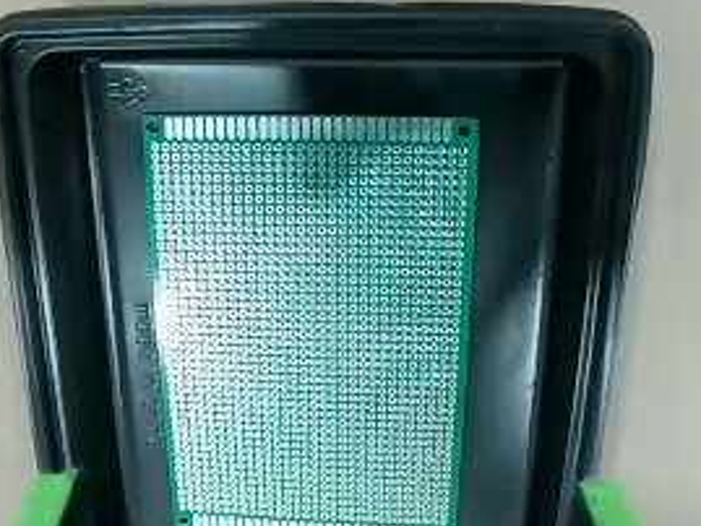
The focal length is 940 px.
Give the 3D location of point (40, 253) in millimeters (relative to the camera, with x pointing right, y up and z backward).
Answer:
(-71, 2, -205)

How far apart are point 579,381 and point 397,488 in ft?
0.222

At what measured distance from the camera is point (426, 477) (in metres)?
0.248

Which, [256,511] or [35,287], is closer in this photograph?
[35,287]

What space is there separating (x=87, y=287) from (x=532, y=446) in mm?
122

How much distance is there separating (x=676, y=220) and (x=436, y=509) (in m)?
0.101

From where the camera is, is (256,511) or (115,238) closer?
(115,238)

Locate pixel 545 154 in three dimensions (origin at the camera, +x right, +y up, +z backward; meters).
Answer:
(0.046, 0.025, -0.215)

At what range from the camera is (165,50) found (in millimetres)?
209

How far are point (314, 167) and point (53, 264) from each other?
0.066 metres

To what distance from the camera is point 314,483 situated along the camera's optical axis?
0.252 m

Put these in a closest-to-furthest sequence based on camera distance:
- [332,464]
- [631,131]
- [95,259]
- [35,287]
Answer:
[631,131] → [35,287] → [95,259] → [332,464]

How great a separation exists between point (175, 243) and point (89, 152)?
31mm

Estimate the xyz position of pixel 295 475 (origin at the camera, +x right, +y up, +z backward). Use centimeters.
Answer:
(-1.5, -5.8, -25.1)

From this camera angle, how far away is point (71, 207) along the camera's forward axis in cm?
21.5

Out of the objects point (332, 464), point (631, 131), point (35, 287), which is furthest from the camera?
point (332, 464)

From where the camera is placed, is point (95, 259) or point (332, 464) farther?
point (332, 464)

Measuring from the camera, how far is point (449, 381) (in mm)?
237

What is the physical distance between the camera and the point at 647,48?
177 millimetres

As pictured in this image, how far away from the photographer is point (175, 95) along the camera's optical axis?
216 millimetres

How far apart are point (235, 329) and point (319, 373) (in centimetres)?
2.4

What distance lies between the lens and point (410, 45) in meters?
0.185

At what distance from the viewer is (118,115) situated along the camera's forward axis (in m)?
0.219
